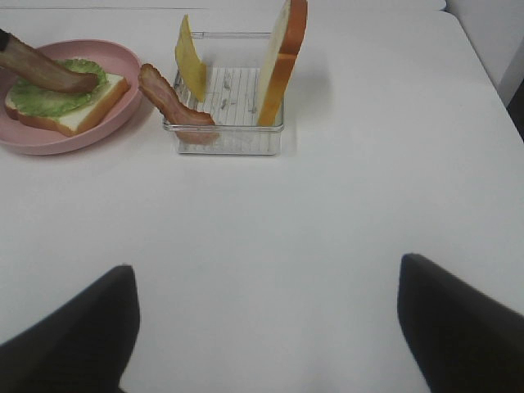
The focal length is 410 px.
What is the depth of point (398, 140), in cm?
48.7
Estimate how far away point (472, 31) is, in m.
0.608
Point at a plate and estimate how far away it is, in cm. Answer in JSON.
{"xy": [24, 139], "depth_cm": 49.3}
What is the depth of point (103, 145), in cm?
49.1
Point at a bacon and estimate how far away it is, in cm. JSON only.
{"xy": [24, 60], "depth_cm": 46.1}
